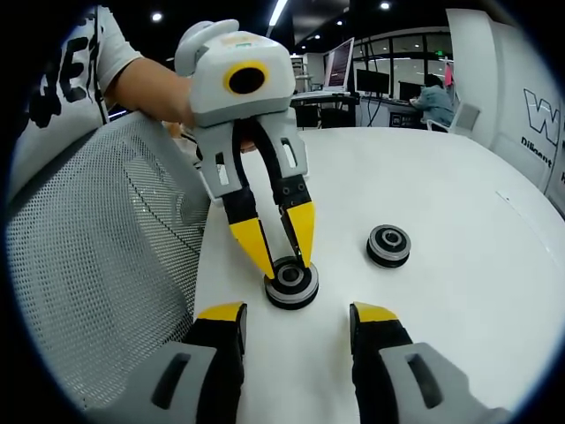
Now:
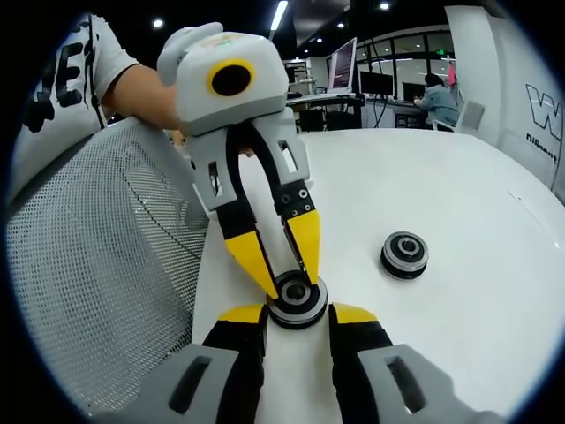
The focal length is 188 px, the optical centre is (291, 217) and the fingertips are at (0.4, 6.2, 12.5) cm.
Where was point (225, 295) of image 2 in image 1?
[225, 279]
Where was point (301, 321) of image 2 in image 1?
[294, 300]
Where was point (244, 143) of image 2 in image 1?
[247, 138]
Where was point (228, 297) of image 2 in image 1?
[227, 280]
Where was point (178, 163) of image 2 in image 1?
[177, 157]
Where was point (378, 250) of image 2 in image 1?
[364, 240]
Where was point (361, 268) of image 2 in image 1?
[348, 256]
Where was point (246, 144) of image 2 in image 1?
[248, 139]
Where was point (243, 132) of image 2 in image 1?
[247, 128]
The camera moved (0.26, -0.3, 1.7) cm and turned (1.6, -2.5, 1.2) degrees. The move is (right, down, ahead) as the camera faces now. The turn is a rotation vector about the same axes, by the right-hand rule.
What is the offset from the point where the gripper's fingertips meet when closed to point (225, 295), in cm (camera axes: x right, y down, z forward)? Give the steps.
Same point in image 1: (225, 279)
Lens distortion: too large to triangulate
Depth by eye ≈ 14.0 cm
Right of the camera ≈ -5.5 cm
Down from the camera ≈ 6.5 cm
From the fingertips = (right, down, depth) - fingertips = (-5.5, 6.5, 14.0) - (0.4, 6.2, 12.5) = (-5.9, 0.3, 1.5) cm
Would closing now pinch that exact spot? no
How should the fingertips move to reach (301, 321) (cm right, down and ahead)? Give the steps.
Same point in image 1: (294, 300)
Lens distortion: too large to triangulate
Depth by eye ≈ 10.4 cm
Right of the camera ≈ 0.6 cm
Down from the camera ≈ 6.5 cm
From the fingertips = (right, down, depth) - fingertips = (0.6, 6.5, 10.4) - (0.4, 6.2, 12.5) = (0.2, 0.3, -2.1) cm
Would closing now pinch that exact spot? yes
